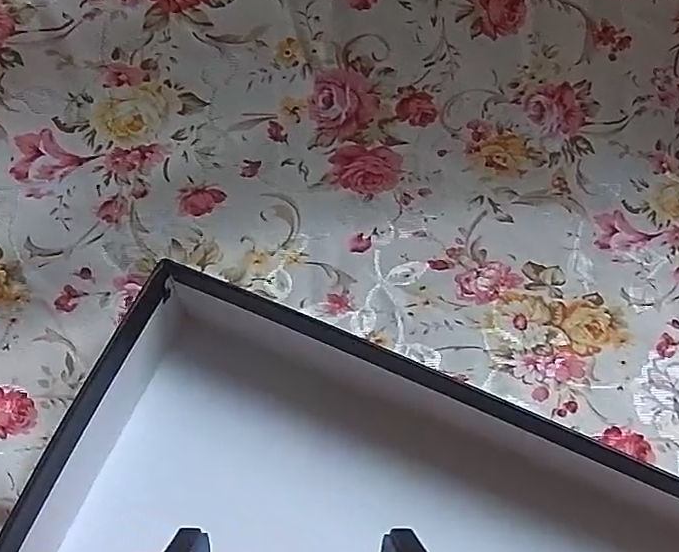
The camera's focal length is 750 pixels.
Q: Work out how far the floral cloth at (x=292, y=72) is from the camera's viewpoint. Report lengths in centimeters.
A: I'd say 28.2cm.
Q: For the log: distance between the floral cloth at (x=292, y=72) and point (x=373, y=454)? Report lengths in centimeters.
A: Roughly 14.6cm in a straight line.
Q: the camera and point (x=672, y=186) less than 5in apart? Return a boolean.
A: False
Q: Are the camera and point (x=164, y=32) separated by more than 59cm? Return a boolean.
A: False
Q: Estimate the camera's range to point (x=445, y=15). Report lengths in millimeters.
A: About 279mm.
